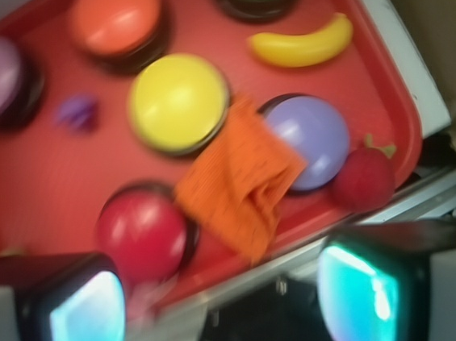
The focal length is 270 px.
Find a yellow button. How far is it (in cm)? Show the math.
Location: (179, 96)
Edges: (141, 138), (213, 66)
Apparent span = √((213 − 141)² + (138 − 66)²) = 102 px
Real span ≈ 8.1 cm
Distance from the camera = focal length × real span ÷ apparent span = 270 × 8.1 ÷ 102 = 21.4 cm
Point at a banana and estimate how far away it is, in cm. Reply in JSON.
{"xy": [280, 50], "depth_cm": 22.0}
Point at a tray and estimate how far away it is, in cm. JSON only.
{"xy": [48, 179], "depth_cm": 23.5}
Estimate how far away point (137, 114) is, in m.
0.205
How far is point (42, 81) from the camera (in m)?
0.234
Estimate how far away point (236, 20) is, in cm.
23.7
